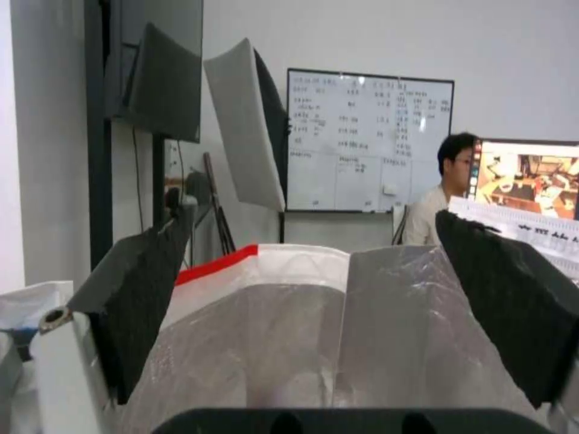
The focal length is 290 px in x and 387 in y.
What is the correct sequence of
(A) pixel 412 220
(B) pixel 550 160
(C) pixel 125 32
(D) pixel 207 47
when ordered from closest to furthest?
(C) pixel 125 32
(B) pixel 550 160
(A) pixel 412 220
(D) pixel 207 47

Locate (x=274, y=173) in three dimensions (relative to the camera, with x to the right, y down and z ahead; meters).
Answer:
(-0.080, -0.172, 1.458)

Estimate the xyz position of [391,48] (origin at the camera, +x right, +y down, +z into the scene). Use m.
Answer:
(0.859, -1.103, 2.499)

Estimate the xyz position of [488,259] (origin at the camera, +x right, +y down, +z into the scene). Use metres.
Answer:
(0.062, 0.009, 0.092)

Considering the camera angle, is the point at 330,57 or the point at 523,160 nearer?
the point at 523,160

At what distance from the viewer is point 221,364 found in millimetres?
222

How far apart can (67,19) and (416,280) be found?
86.1 cm

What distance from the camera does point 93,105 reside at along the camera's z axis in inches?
26.72

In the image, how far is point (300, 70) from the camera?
2421mm

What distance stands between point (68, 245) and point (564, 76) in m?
3.61

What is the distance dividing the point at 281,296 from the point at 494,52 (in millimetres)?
3118

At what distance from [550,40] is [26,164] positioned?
140.00 inches

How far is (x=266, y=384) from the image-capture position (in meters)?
0.25

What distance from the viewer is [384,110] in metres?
2.48

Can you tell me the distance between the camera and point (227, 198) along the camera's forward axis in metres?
2.56

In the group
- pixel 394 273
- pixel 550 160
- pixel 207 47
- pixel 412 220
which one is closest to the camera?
pixel 394 273

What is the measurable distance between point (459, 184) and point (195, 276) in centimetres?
160.3

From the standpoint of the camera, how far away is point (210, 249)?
2562 mm

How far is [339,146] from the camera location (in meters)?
2.51

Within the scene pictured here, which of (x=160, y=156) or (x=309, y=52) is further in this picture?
(x=309, y=52)

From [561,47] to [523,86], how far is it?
0.38 m

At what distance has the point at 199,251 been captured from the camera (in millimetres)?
2250

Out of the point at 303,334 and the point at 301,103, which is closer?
the point at 303,334
